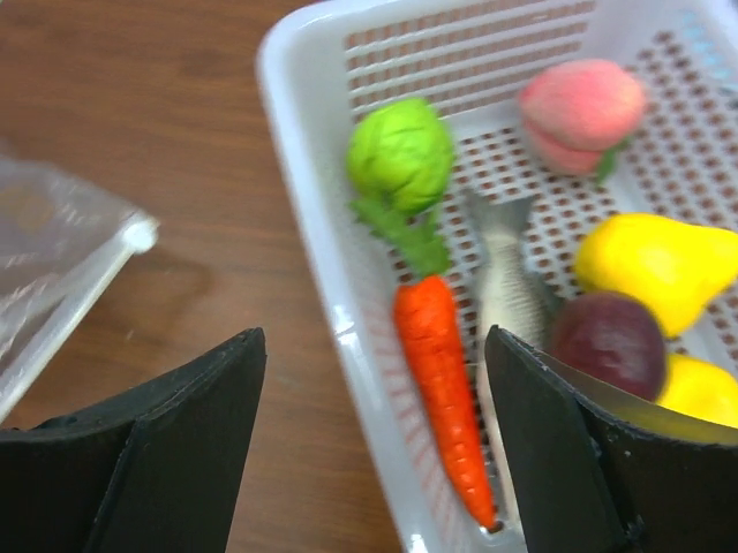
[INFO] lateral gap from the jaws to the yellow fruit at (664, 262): right 15.6 cm
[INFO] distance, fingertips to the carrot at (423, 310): 11.1 cm
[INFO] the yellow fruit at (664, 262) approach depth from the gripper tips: 8.3 cm
